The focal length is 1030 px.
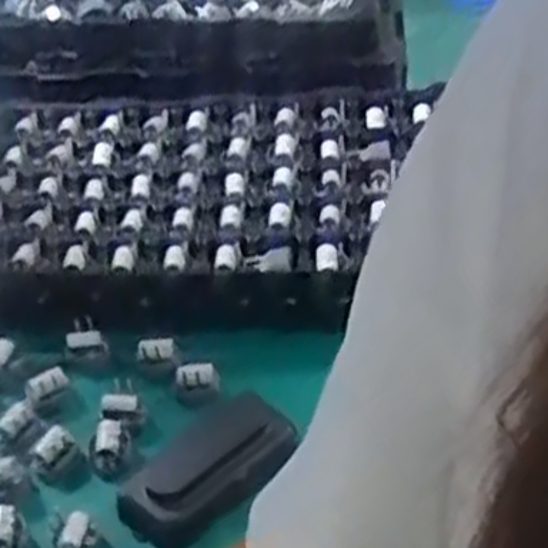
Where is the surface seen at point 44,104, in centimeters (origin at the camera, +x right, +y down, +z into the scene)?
(-17.2, -12.7, 77.8)

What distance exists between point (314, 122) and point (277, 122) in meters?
0.027

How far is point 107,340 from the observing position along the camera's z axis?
66.2 cm

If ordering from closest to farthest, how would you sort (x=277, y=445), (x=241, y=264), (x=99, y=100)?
(x=277, y=445)
(x=241, y=264)
(x=99, y=100)

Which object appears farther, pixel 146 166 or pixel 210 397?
pixel 146 166

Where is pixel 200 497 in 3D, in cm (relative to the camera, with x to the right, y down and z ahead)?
(-3.9, 12.0, 54.5)

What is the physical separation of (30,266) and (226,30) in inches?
9.93

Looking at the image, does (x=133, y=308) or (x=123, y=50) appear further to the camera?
(x=123, y=50)

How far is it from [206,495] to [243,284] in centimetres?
15.2

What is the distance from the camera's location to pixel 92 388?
63.9cm

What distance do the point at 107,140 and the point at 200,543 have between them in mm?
324

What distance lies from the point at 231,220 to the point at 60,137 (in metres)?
0.165

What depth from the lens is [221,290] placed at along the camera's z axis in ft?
2.141

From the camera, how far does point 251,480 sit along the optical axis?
0.559 m

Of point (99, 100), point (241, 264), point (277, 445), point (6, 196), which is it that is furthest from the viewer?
point (99, 100)

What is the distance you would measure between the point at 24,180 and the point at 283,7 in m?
0.239

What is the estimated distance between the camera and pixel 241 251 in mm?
647

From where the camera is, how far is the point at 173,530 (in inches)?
21.19

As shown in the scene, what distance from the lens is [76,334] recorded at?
63.9cm

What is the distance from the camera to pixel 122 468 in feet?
1.903

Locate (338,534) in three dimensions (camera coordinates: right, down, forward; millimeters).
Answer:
(24, 98, 382)

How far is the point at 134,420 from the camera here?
59.7 centimetres

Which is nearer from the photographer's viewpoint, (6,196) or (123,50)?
(6,196)
